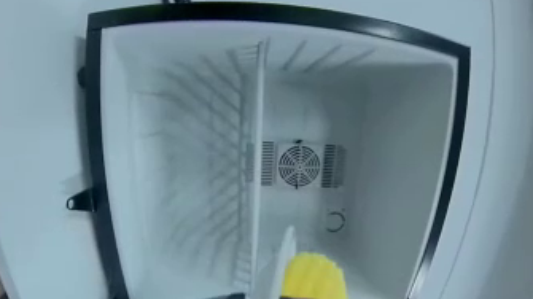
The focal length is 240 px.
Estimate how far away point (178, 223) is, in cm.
48.3
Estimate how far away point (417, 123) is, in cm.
31.1
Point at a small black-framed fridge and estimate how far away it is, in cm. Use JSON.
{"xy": [239, 121], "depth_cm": 44.6}
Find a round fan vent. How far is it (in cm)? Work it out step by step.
Pixel: (298, 164)
Edge pixels: (279, 166), (320, 166)
Span in pixels = 320 - 279 = 41 px
Real span ≈ 8.3 cm
Depth = focal length * real span / span in pixels = 240 * 8.3 / 41 = 48.6 cm
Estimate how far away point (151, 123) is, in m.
0.354
